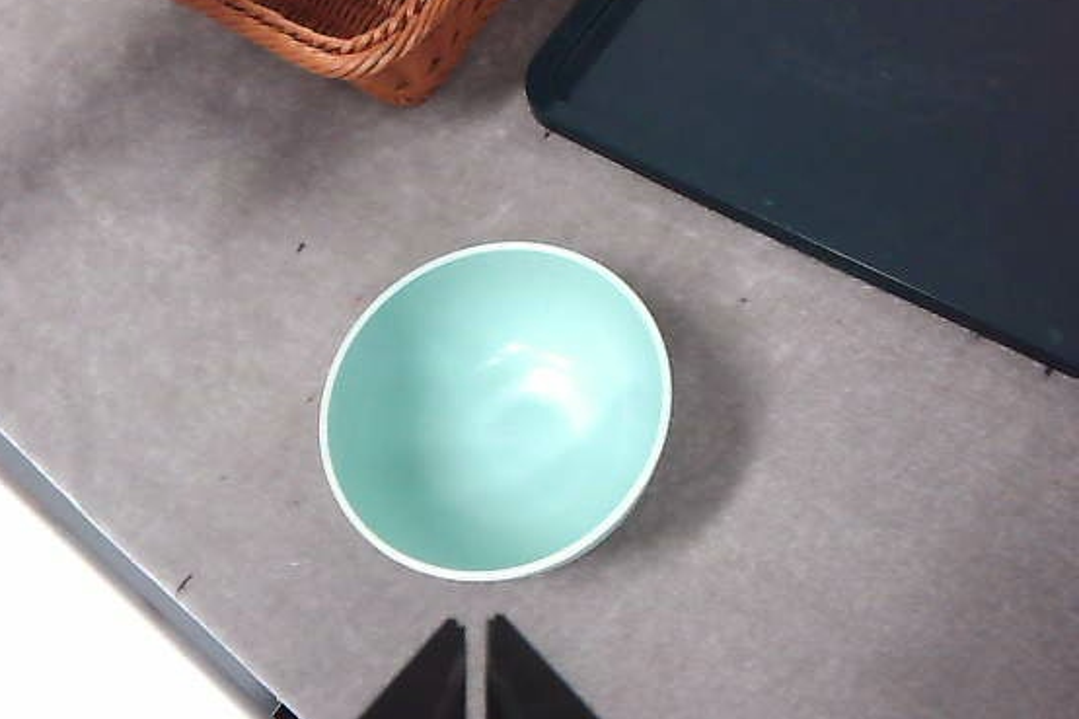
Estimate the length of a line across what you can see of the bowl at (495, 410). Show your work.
Real span: about 11.6 cm
Edge pixels: (495, 244), (495, 579)
Apparent span = 579 - 244 = 335 px
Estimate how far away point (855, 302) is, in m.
0.323
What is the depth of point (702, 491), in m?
0.316
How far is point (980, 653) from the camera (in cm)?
27.4
